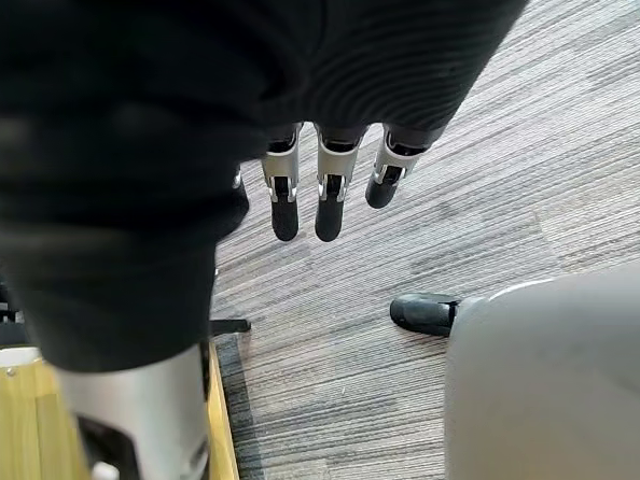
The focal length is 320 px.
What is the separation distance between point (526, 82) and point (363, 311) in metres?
0.47

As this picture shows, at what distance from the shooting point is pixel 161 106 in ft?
0.13

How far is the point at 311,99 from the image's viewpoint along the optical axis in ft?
0.21

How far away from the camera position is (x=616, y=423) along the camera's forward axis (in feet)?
0.35

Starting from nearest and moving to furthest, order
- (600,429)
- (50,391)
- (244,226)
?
(600,429), (50,391), (244,226)

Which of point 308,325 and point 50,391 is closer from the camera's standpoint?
point 50,391

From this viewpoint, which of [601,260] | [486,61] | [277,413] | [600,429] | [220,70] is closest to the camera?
[220,70]

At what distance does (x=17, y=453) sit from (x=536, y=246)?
684mm

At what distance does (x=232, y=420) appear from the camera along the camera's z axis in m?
0.66

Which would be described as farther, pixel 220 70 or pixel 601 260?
pixel 601 260

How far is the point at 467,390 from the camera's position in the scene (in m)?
0.14

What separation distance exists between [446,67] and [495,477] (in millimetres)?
145

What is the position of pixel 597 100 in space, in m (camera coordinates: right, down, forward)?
(0.415, -0.209, 0.505)

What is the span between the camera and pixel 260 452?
62.2 centimetres

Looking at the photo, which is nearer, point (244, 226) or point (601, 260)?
point (601, 260)

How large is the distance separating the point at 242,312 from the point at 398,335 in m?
0.33

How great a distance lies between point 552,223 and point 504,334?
1.497ft

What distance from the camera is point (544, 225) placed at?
50.6cm

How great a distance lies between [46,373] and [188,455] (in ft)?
1.38

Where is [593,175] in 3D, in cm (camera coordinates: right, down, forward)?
(39.9, -9.3, 49.1)

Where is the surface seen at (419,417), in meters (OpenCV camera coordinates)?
(0.161, 0.287, 0.525)

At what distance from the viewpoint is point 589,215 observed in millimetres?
484

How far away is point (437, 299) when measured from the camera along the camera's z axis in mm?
531
